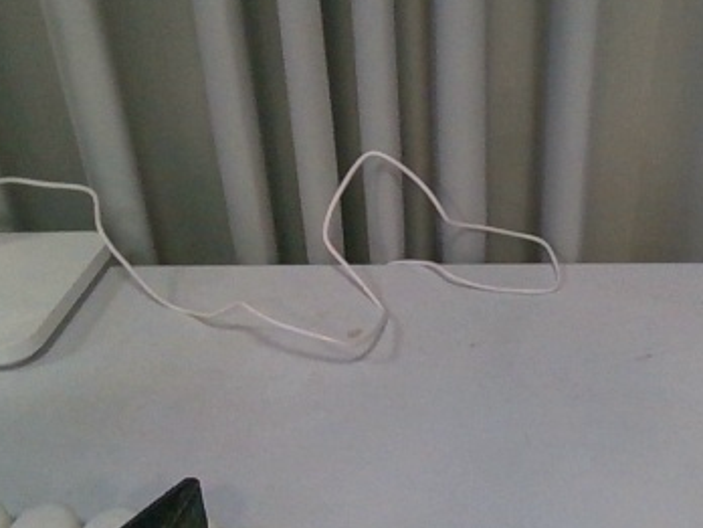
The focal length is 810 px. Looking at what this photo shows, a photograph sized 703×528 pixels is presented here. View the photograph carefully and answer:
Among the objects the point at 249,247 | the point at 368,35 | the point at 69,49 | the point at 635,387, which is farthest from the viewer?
the point at 249,247

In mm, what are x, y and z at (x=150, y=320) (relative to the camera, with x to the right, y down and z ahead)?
(-127, 37, 535)

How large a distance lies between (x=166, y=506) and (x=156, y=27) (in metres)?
0.537

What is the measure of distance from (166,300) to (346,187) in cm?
14.7

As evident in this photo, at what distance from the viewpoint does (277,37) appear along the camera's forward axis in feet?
1.850

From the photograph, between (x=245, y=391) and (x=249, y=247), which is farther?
(x=249, y=247)

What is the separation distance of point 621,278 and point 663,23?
6.87 inches

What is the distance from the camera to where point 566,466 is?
0.380 meters

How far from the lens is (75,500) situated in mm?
392

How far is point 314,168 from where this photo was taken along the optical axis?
0.577 metres

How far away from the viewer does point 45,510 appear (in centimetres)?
35.0

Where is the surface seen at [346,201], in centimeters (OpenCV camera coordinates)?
(-0.2, -4.5, 59.3)

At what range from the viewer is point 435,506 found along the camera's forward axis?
365mm

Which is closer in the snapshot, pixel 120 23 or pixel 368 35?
pixel 368 35

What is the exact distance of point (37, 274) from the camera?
1.855 feet

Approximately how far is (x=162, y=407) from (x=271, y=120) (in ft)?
0.775

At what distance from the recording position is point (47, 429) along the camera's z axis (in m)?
0.444

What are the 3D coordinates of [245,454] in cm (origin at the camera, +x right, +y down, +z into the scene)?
(-5.3, 9.6, 41.2)

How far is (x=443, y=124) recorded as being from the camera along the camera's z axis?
0.553m

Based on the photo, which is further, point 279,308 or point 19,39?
point 19,39

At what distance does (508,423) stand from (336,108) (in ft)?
0.888

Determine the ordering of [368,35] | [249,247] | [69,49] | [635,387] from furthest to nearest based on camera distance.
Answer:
[249,247], [69,49], [368,35], [635,387]

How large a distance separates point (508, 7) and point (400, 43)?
7.4cm
